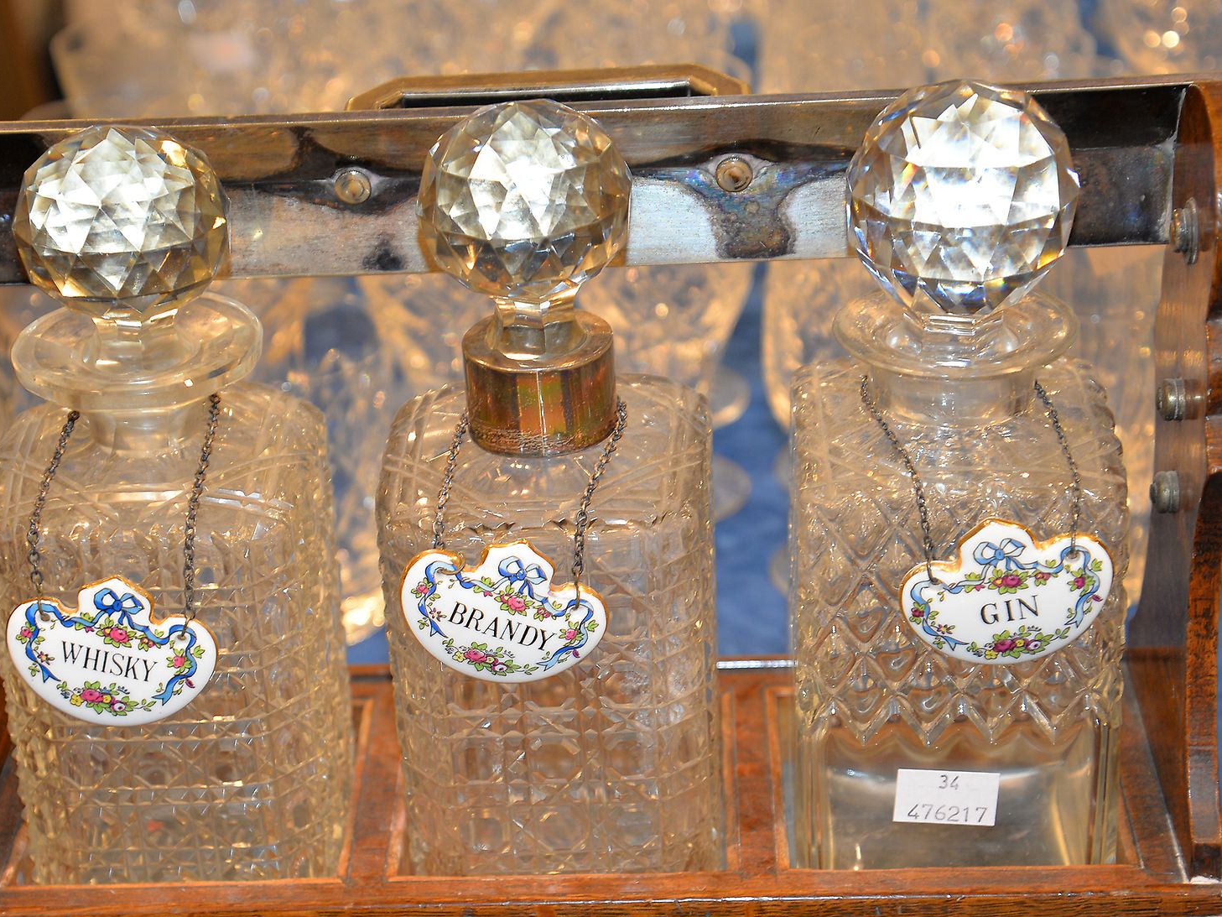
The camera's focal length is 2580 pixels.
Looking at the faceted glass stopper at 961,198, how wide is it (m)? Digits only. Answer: 0.059
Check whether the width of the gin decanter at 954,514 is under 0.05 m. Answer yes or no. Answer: No.
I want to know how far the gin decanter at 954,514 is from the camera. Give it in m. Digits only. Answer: 0.671
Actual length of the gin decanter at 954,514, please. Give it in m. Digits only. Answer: 0.207
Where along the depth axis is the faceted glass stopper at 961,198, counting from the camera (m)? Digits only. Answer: 0.630
